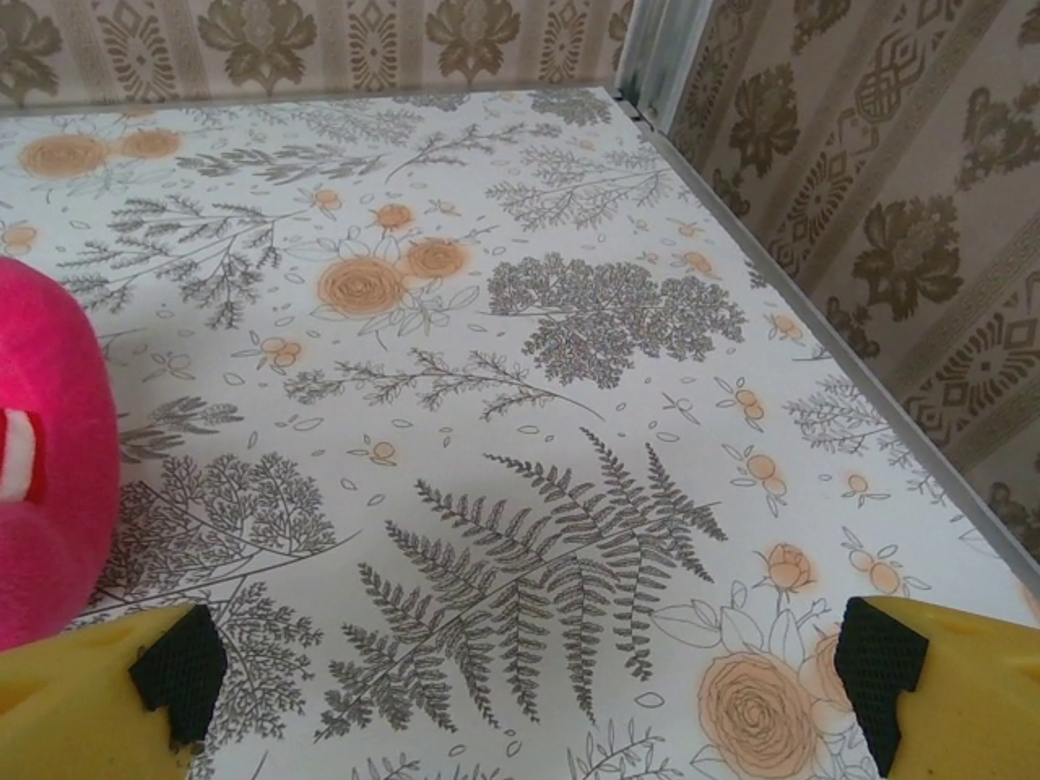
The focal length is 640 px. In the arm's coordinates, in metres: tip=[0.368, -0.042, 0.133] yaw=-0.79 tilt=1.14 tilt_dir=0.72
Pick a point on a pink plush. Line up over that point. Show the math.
Pink plush: pixel (59, 480)
Going straight down, the gripper lands at: (478, 775)
Error right in the picture ≈ -0.123 m
Error up in the picture ≈ 0.064 m
Picture right, in the arm's axes = (cos(yaw), sin(yaw)) = (cos(-0.79), sin(-0.79)) = (0.704, -0.710)
Picture up, in the arm's axes = (-sin(yaw), cos(yaw)) = (0.710, 0.704)
Move = error right × picture right + error up × picture up = -0.123 × (0.704, -0.710) + 0.064 × (0.710, 0.704) = (-0.041, 0.132) m
Target = tip + move = (0.368, -0.042) + (-0.041, 0.132) = (0.327, 0.090) m
Length of the move = √((-0.041)² + 0.132²) = 0.138 m
Lined up before moving (within 0.02 m)? 0.138 ≥ 0.02, so no
